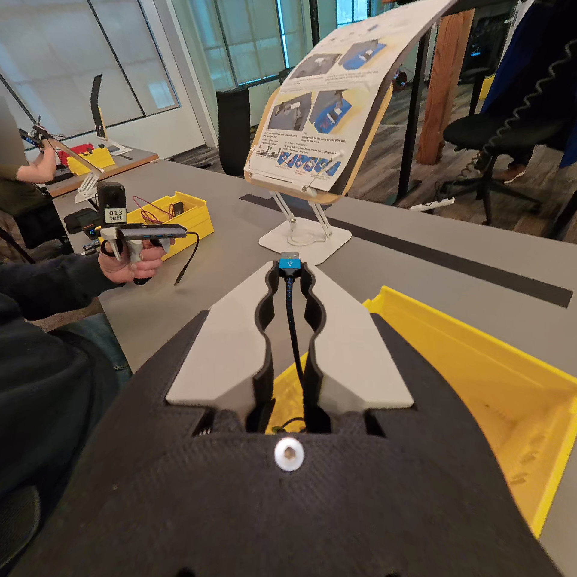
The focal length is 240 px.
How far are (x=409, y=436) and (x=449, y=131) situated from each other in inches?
81.41

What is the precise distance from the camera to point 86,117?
12.866 ft

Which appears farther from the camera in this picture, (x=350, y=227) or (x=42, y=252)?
(x=42, y=252)

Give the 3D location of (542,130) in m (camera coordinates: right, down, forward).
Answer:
(1.324, -0.823, 1.260)

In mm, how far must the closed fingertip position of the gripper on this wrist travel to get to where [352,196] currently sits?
2403

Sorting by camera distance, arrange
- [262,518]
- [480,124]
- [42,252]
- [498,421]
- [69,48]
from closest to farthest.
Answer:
[262,518] → [498,421] → [480,124] → [42,252] → [69,48]

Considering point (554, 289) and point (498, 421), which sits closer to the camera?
point (498, 421)

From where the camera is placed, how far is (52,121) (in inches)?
145.46

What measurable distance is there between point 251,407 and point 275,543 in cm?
3.7

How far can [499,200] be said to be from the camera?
1827 mm

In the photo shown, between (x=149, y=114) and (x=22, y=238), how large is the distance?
3843 mm

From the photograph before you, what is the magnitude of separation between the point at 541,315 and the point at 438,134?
104.51 inches

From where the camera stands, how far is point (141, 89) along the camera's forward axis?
167.12 inches

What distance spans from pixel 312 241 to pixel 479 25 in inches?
283.93

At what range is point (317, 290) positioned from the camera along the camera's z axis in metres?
0.108

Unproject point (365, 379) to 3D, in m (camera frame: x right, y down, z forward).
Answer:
(0.022, 0.026, 0.069)

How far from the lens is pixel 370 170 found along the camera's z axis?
8.850 ft

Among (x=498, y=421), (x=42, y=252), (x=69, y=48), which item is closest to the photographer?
(x=498, y=421)

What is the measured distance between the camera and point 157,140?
15.256 ft

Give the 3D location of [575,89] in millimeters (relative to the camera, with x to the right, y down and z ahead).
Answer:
(1488, -1031, 1256)

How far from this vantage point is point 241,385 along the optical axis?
68 mm

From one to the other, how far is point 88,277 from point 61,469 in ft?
1.143

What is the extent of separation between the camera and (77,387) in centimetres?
39.1

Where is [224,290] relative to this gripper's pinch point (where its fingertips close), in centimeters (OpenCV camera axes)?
(-15.1, 1.9, 41.9)

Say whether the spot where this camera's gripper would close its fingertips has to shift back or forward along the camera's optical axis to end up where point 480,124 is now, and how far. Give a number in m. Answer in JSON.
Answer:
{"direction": "forward", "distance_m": 1.343}

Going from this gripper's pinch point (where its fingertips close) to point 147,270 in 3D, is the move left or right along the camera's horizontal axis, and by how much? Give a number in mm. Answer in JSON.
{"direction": "left", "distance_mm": 296}

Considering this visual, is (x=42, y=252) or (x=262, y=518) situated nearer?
(x=262, y=518)
